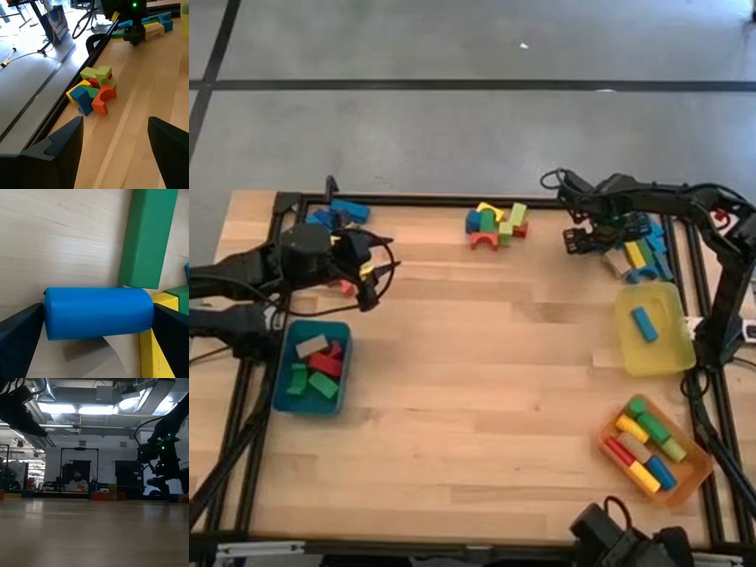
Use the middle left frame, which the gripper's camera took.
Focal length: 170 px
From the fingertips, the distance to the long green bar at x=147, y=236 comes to 5.6 centimetres.
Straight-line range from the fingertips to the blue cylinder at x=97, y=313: 1.8 centimetres.
